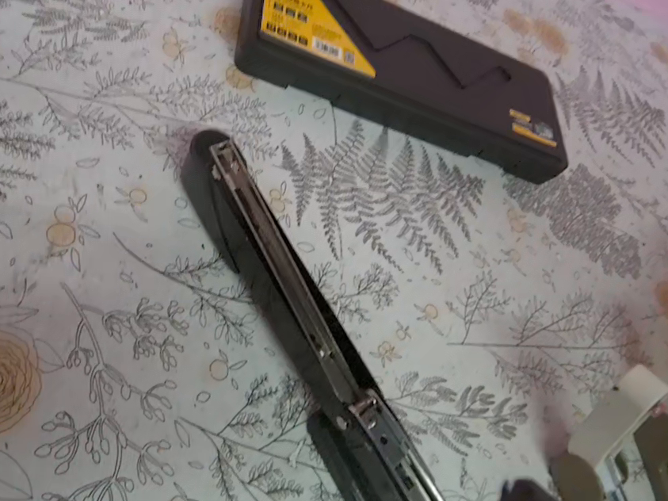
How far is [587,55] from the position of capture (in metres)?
0.547

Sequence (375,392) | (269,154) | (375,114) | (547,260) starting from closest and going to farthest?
(375,392) → (269,154) → (375,114) → (547,260)

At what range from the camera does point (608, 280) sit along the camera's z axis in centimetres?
42.1

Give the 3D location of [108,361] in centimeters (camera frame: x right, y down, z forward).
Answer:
(-10.0, 4.5, 22.4)

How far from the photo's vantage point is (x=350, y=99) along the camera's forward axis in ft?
1.128

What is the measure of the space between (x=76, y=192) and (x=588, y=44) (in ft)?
1.681

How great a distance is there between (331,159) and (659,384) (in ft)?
0.637

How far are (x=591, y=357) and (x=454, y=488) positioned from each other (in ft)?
0.467

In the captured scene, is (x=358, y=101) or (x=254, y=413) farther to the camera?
(x=358, y=101)

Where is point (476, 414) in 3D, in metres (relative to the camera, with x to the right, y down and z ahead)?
(0.074, 0.082, 0.316)

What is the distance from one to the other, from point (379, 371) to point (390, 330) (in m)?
0.023

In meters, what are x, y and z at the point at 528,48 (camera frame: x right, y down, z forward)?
(0.169, -0.171, 0.499)

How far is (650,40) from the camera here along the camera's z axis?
628 millimetres

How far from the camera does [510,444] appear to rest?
1.052ft

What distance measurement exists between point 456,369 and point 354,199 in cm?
10.7

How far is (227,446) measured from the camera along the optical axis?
0.783 ft

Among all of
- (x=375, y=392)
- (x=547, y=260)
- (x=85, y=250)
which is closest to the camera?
(x=85, y=250)

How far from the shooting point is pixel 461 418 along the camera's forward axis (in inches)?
12.20

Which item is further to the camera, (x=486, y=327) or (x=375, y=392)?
(x=486, y=327)

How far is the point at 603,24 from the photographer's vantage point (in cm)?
59.0

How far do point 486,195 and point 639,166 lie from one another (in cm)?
19.8

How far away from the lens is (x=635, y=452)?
36.7 cm

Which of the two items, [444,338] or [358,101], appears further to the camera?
[358,101]
